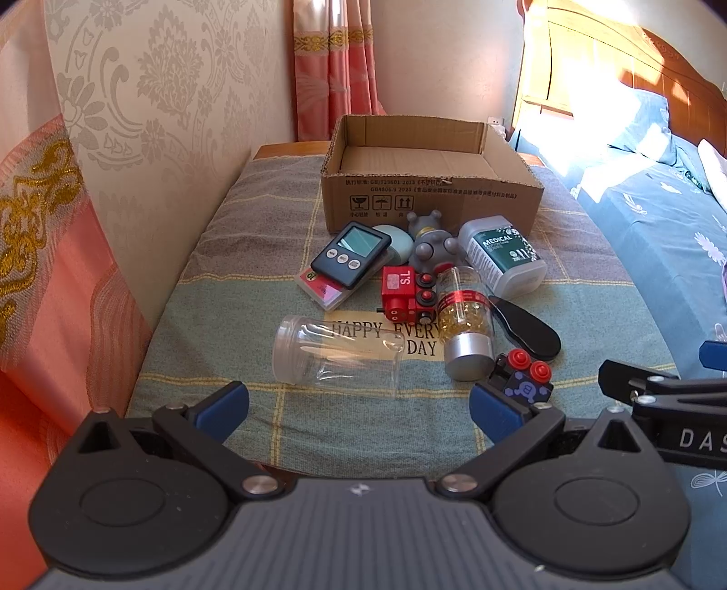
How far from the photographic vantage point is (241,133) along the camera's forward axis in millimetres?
534

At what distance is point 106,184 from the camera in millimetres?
215

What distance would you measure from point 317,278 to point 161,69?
29.9 centimetres

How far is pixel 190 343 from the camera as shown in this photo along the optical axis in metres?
0.288

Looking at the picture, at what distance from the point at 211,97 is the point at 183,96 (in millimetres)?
91

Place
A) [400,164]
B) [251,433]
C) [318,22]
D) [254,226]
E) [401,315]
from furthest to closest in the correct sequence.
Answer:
[318,22] > [400,164] > [254,226] > [401,315] > [251,433]

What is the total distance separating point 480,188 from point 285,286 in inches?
9.21

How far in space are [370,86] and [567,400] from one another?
47.49 inches

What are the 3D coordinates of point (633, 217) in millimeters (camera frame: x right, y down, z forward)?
(728, -230, 656)

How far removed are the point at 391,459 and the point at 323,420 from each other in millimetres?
60

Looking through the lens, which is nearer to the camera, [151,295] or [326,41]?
[151,295]

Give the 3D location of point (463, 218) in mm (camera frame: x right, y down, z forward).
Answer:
(120, -99, 369)

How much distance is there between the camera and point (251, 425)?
0.237 m

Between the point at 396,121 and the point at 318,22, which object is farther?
the point at 318,22

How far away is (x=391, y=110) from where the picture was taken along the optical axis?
4.602 feet

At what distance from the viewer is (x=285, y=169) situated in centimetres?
49.7

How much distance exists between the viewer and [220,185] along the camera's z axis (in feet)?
1.539

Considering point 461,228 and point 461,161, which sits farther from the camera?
point 461,161

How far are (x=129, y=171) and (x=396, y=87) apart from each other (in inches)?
56.46

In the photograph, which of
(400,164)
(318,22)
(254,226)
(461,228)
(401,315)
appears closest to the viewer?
(401,315)

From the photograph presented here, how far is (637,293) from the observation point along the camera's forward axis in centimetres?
32.9

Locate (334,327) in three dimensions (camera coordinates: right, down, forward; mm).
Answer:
(-21, 20, 288)

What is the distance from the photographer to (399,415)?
247mm
